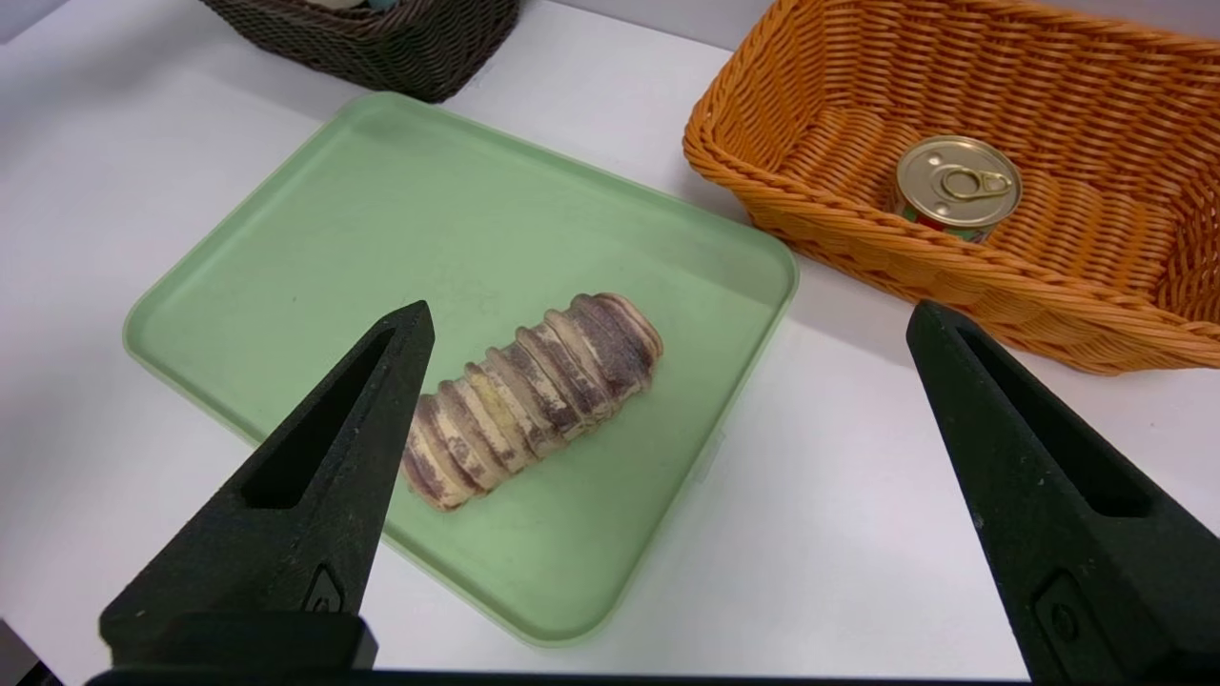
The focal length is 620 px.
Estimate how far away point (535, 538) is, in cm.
32.2
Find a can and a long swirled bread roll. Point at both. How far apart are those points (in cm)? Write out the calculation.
Can: pixel (959, 179), depth ≈ 34.7 cm
Long swirled bread roll: pixel (553, 382), depth ≈ 32.0 cm
Offset in the image plane ≈ 25.3 cm
Depth offset = 34.7 − 32.0 = 2.7 cm
Total distance = √(offset in the image plane² + depth offset²) = √(25.3² + 2.7²) = 25.4 cm
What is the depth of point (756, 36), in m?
0.36
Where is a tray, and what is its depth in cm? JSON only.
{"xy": [416, 208], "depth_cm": 44.3}
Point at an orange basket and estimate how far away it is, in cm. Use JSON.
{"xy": [858, 77], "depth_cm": 41.7}
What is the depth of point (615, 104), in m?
0.48
